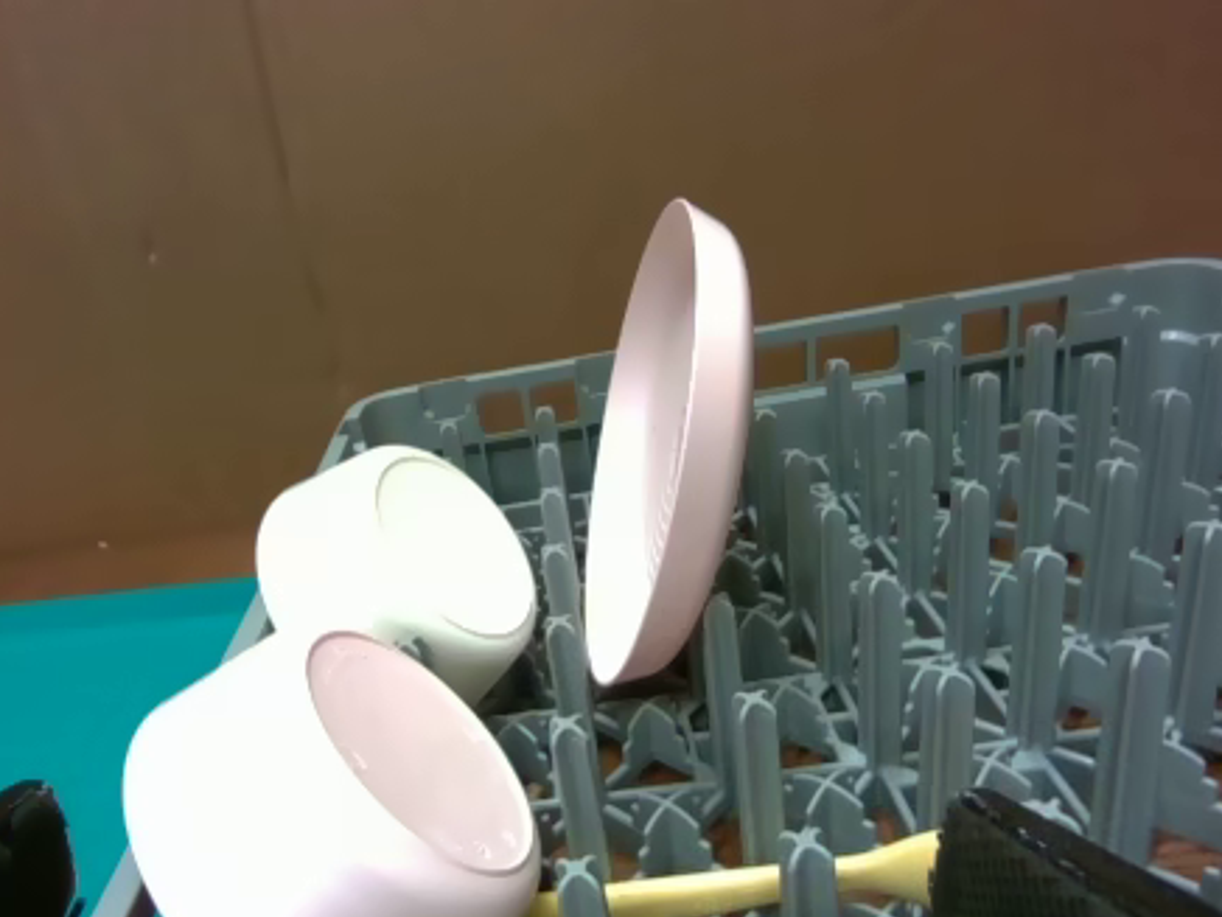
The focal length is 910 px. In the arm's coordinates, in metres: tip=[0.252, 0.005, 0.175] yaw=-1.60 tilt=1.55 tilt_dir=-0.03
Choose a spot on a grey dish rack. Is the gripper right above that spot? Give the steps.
Grey dish rack: pixel (1058, 604)
Spot straight below the gripper: below the image
Error right in the image ≈ 0.164 m
Error up in the image ≈ 0.183 m
Image right, in the arm's axes = (cos(yaw), sin(yaw)) = (cos(-1.60), sin(-1.60)) = (-0.029, -1.000)
Image up, in the arm's axes = (-sin(yaw), cos(yaw)) = (1.000, -0.029)
Move = error right × image right + error up × image up = 0.164 × (-0.029, -1.000) + 0.183 × (1.000, -0.029) = (0.178, -0.169) m
New position = tip + move = (0.252, 0.005) + (0.178, -0.169) = (0.430, -0.164) m
Distance to move = √(0.178² + (-0.169)²) = 0.245 m
Lined up (within 0.02 m)? 0.245 ≥ 0.02, so no
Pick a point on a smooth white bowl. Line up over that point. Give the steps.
Smooth white bowl: pixel (323, 797)
Spot straight below the gripper: below the image
Error right in the image ≈ -0.053 m
Error up in the image ≈ 0.086 m
Image right, in the arm's axes = (cos(yaw), sin(yaw)) = (cos(-1.60), sin(-1.60)) = (-0.029, -1.000)
Image up, in the arm's axes = (-sin(yaw), cos(yaw)) = (1.000, -0.029)
Move = error right × image right + error up × image up = -0.053 × (-0.029, -1.000) + 0.086 × (1.000, -0.029) = (0.088, 0.051) m
New position = tip + move = (0.252, 0.005) + (0.088, 0.051) = (0.340, 0.056) m
Distance to move = √(0.088² + 0.051²) = 0.102 m
Lined up before moving (within 0.02 m)? 0.102 ≥ 0.02, so no
